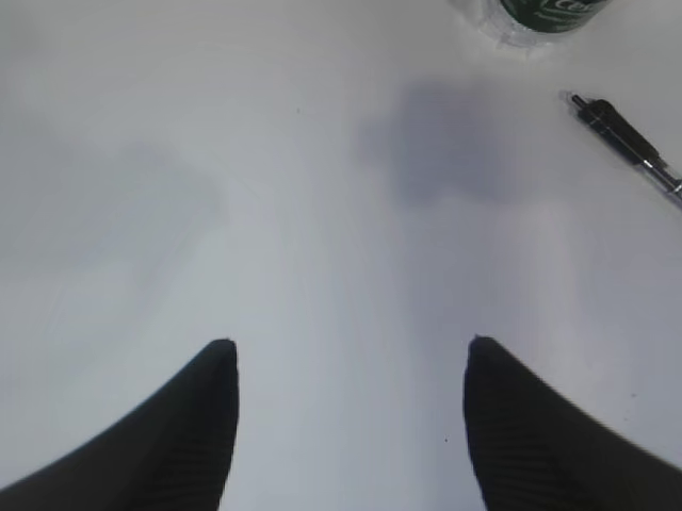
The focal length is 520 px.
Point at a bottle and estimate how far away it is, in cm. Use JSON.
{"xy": [526, 23], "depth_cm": 27.1}
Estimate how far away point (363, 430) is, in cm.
28.5
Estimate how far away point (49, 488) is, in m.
0.07
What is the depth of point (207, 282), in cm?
28.3
